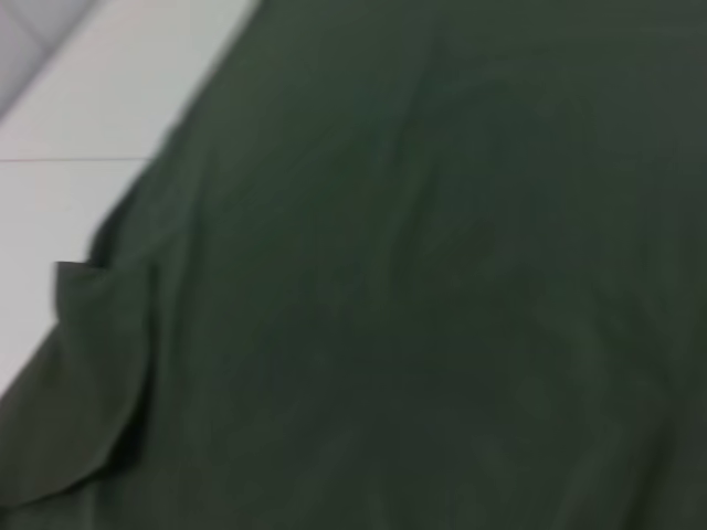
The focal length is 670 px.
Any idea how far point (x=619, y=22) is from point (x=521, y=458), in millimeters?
I'd say 314 millimeters.
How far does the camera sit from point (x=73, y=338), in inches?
Roughly 20.1 inches from the viewpoint.
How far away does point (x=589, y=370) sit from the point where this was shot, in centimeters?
Point (x=589, y=370) sits about 33.0 centimeters away.
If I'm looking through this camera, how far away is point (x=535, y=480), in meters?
Point (x=535, y=480) sits about 0.311 meters away.
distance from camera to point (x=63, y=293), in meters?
It's about 0.550 meters away.
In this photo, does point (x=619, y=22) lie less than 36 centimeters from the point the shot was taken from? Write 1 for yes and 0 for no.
0
